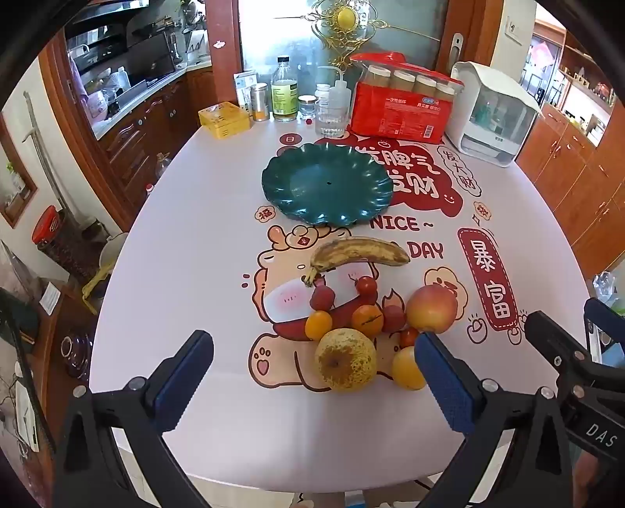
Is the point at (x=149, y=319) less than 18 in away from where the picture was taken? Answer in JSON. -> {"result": true}
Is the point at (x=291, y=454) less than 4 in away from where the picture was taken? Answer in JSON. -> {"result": false}
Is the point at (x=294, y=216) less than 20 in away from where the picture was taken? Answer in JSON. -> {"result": true}
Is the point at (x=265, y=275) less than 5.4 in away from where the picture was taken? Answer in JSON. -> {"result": false}
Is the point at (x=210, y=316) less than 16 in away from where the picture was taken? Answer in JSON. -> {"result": true}
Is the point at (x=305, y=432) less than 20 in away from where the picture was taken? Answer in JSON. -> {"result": true}
